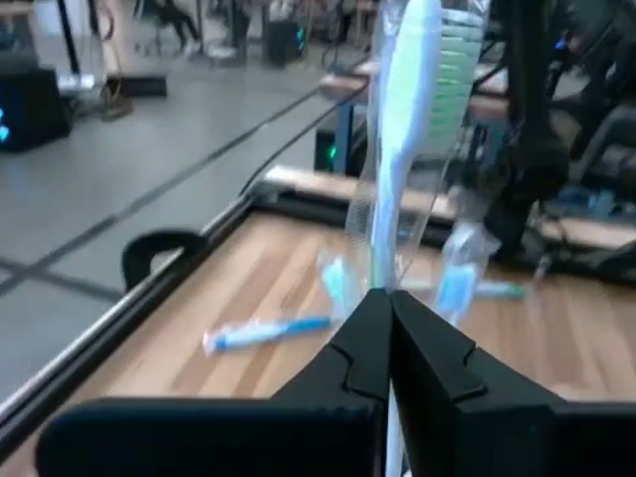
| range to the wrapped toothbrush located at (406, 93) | 0.10 meters |
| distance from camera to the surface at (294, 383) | 0.06 meters |
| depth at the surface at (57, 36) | 3.62 meters |
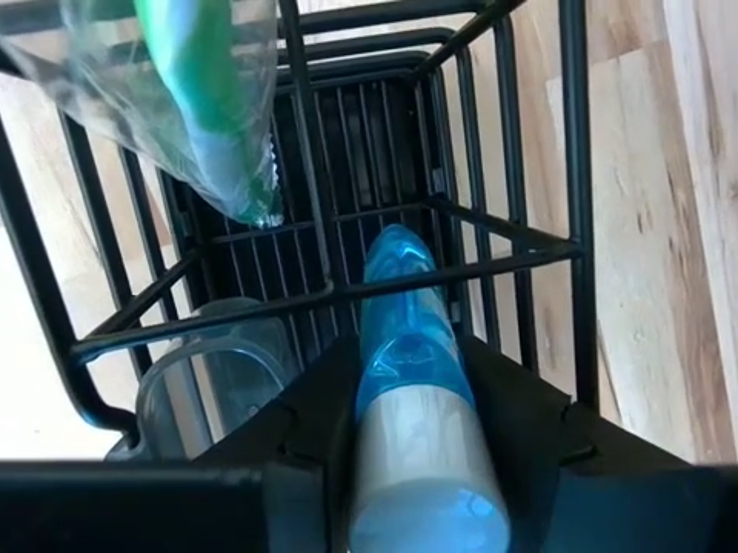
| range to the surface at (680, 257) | 0.17 meters |
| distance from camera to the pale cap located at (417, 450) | 0.07 meters |
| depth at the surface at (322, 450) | 0.06 meters |
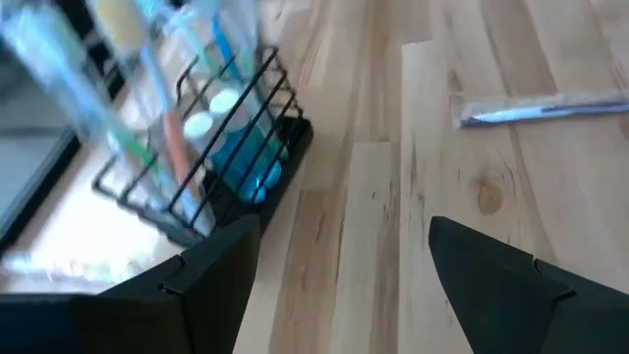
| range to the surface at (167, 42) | 0.50 meters |
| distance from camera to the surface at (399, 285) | 0.22 meters |
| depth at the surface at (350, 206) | 0.26 meters |
